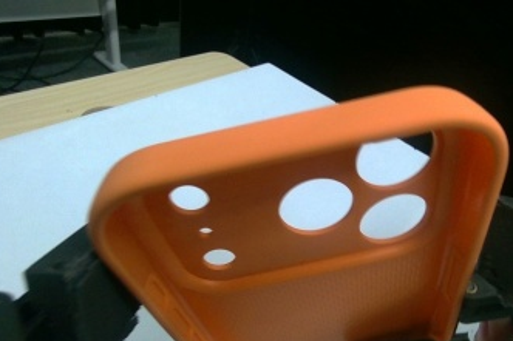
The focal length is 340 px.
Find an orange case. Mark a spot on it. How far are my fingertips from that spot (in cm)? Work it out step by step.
Where the fingertips would meet: pixel (320, 207), depth ≈ 11.4 cm
Orange case: pixel (326, 289), depth ≈ 8.5 cm
Ahead = object depth - fingertip depth = 8.5 - 11.4 = -2.9 cm
Right of the fingertips ≈ -0.1 cm
Down from the fingertips ≈ 1.9 cm
Total distance = sqrt(ahead^2 + right^2 + down^2) = sqrt((-2.9)^2 + (-0.1)^2 + 1.9^2) = 3.5 cm
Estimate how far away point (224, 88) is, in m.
0.411
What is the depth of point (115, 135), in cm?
30.8
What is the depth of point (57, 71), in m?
1.476
